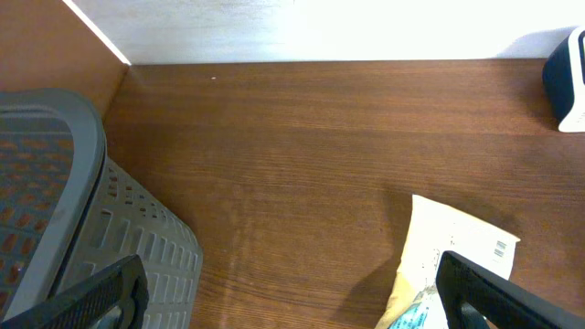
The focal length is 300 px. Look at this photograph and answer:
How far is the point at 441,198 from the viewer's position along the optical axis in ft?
1.36

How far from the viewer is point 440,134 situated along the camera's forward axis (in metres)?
0.46

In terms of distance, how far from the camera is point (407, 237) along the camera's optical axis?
38.2cm

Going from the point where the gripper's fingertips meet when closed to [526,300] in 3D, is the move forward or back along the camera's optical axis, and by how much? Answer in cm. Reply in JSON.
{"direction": "back", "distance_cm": 2.9}

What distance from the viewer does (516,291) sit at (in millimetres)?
69

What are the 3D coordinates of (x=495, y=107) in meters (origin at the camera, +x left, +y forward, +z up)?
(-0.316, 0.461, 0.091)

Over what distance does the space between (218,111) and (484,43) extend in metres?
0.47

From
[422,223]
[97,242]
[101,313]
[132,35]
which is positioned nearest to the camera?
[101,313]

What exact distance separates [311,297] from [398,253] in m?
0.13

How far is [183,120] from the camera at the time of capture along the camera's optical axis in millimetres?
564

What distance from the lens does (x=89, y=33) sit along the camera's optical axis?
0.57 metres

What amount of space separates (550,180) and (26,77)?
0.79m

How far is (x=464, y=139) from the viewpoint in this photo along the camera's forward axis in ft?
1.47

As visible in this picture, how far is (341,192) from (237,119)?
235 millimetres

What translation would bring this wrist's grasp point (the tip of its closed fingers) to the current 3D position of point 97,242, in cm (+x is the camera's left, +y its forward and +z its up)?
(14.0, 11.6, -2.2)

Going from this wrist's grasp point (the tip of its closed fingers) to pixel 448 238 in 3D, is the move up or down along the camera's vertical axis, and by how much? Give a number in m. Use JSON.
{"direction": "down", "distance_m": 0.052}

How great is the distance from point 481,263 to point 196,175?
16.79 inches

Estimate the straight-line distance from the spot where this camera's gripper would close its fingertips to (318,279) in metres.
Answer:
0.33

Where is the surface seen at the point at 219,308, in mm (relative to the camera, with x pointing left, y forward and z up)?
(102, 405, -196)

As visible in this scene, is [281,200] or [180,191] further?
[180,191]

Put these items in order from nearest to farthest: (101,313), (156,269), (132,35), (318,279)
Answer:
(101,313) < (156,269) < (318,279) < (132,35)

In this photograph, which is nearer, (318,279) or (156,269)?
(156,269)

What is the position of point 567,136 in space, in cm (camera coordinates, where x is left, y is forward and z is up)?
(-39.2, 42.1, 4.1)

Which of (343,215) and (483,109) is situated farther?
(483,109)

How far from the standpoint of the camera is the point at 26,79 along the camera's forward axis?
0.46 m

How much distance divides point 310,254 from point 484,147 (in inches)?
11.87

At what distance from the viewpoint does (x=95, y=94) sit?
588mm
